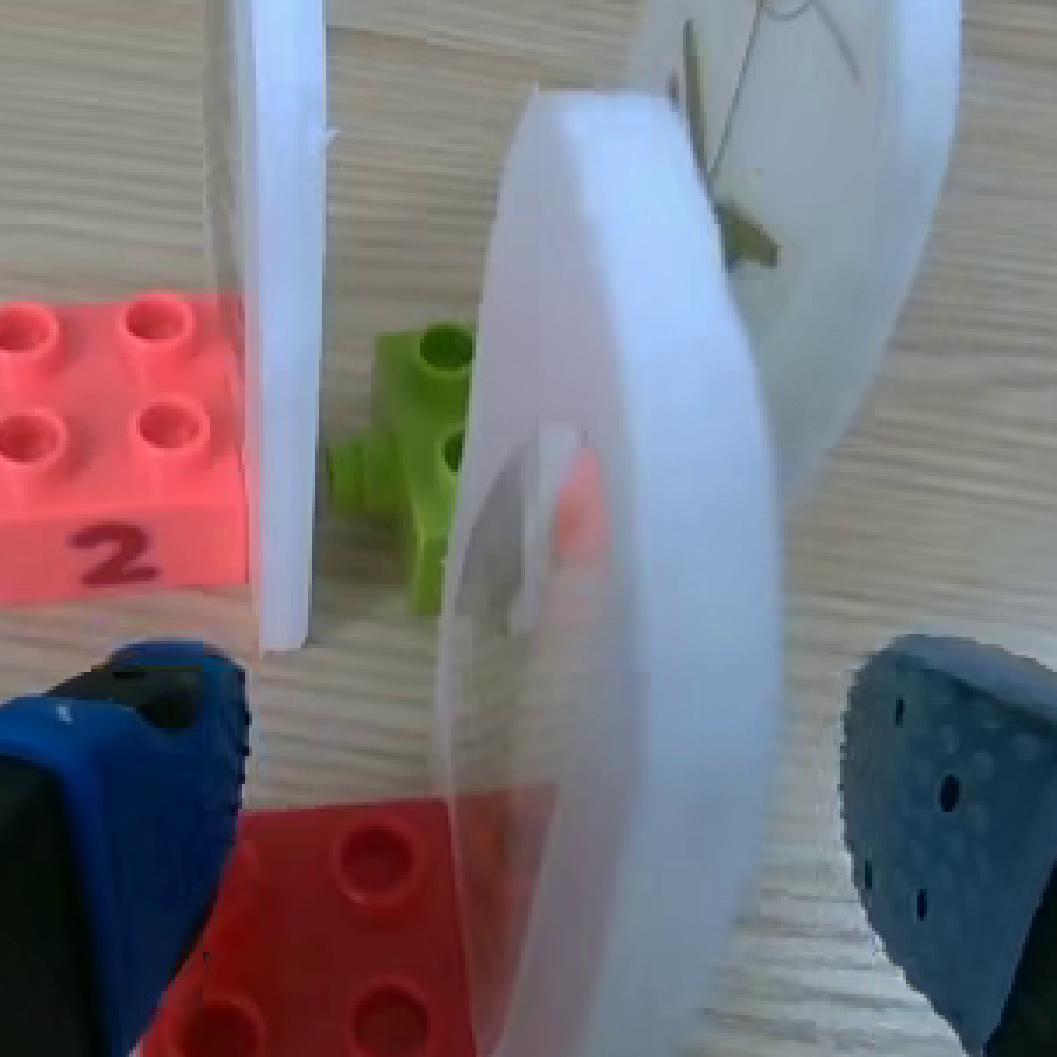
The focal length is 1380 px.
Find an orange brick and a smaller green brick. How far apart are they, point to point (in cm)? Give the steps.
Orange brick: pixel (96, 407), depth ≈ 15.6 cm
Smaller green brick: pixel (393, 474), depth ≈ 16.4 cm
Gap in the image plane ≈ 3.4 cm
Depth gap = 16.4 - 15.6 = 0.8 cm
Straight-line distance = √(gap in the image plane² + depth gap²) = √(3.4² + 0.8²) = 3.5 cm
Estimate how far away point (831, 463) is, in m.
0.193
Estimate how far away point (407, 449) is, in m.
0.159
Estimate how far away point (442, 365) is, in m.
0.167
